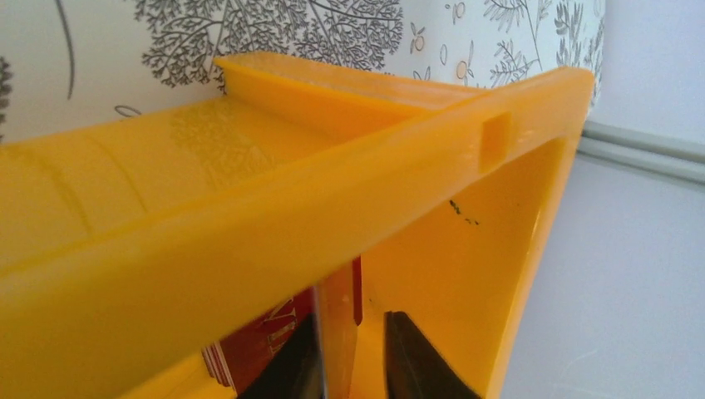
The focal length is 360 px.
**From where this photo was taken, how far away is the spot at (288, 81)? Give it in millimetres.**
around 77 millimetres

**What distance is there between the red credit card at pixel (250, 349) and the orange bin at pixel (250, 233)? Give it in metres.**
around 0.081 metres

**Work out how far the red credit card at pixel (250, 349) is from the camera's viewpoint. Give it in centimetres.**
around 10.7 centimetres

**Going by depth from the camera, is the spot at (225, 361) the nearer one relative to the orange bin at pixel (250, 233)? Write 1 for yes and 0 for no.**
0

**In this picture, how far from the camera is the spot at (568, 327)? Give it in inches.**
around 12.6 inches

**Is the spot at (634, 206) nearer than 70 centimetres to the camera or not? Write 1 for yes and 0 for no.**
1

